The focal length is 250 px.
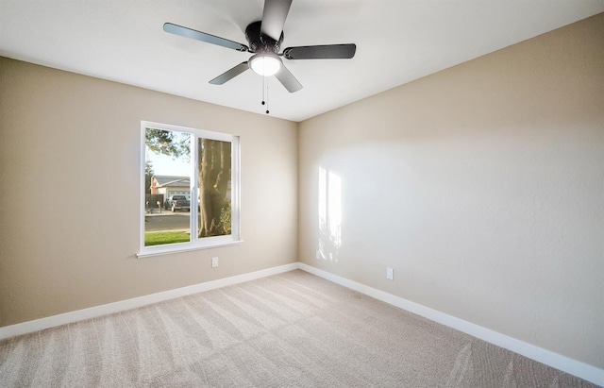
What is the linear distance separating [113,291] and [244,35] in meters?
2.93

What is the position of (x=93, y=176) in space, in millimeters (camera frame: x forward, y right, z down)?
(2705, -2210, -190)

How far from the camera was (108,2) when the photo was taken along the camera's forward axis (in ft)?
5.46

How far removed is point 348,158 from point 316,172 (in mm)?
688

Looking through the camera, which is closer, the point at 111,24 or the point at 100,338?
the point at 111,24

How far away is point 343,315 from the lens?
2727mm

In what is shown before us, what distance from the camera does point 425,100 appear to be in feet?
8.91

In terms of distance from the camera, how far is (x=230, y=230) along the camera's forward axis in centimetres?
380

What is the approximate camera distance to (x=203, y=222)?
356 centimetres

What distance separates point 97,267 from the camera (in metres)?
2.71

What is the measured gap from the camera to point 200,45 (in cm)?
214

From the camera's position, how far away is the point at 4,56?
230cm

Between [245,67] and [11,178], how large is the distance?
2401 mm

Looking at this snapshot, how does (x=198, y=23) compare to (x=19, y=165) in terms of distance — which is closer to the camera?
(x=198, y=23)

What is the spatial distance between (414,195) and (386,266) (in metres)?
0.92

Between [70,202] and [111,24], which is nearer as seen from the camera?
[111,24]

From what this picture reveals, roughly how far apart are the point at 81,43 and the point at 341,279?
3.74 m

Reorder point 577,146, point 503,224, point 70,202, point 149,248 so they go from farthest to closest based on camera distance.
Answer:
point 149,248 → point 70,202 → point 503,224 → point 577,146

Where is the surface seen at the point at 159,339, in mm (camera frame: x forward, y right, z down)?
(2283, -1282, 1303)

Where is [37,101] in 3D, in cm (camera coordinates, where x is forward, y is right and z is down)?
(245, -254, -89)

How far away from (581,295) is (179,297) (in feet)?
12.5

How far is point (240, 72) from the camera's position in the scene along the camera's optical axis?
2.10m

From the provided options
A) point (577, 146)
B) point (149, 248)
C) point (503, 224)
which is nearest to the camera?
point (577, 146)
